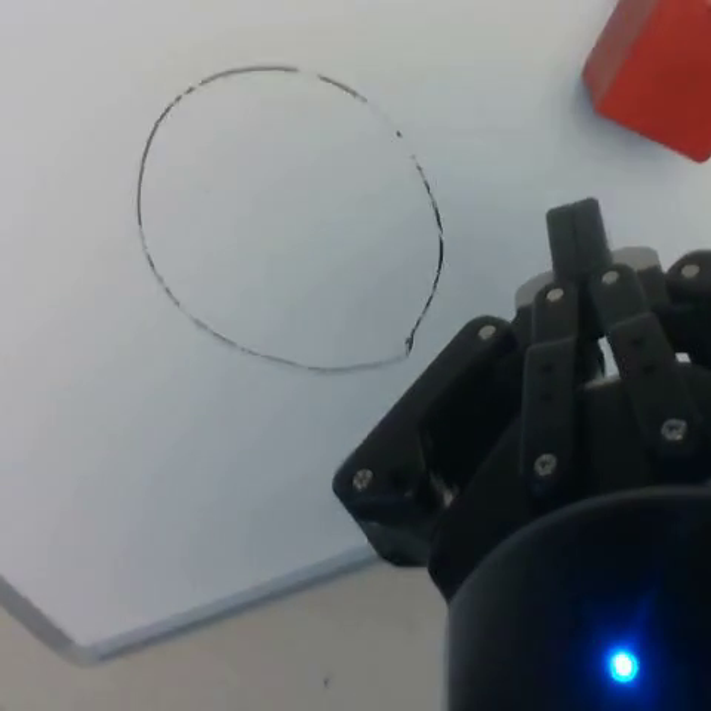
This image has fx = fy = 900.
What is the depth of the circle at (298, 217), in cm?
39.0
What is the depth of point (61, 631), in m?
0.573
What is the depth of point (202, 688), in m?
0.611
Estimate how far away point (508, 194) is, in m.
0.398
